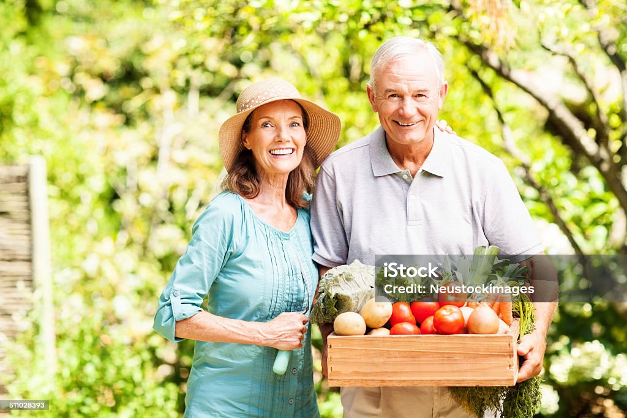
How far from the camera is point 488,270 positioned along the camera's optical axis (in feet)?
7.82

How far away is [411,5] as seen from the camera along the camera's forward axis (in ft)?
12.0

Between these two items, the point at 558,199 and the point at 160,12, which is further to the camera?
the point at 160,12

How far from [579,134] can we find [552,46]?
0.56 metres

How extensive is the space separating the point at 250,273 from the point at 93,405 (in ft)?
7.30

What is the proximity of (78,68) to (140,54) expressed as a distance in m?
0.71

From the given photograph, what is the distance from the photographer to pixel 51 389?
4.30m

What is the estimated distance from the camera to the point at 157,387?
4.59 metres

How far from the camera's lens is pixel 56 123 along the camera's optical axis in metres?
6.43

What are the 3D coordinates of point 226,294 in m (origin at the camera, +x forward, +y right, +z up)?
(2.60, -0.32, -0.31)

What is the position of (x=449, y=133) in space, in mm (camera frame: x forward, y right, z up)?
(2861, 549, 305)

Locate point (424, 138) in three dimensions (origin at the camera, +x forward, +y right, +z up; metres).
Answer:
(2.70, 0.42, 0.27)

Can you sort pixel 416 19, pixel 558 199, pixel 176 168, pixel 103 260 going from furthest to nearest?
pixel 176 168, pixel 103 260, pixel 558 199, pixel 416 19

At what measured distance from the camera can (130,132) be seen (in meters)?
7.10

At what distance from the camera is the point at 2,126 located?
6.07 meters

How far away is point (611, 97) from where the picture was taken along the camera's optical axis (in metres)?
5.38

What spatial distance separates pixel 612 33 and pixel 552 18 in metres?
0.46

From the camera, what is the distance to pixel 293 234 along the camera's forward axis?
2.74 metres

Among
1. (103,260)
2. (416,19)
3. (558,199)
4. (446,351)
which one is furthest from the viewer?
(103,260)

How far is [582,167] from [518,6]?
316cm

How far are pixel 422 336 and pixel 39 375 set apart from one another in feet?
9.93

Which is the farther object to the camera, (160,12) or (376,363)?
(160,12)

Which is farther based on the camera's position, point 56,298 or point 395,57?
point 56,298
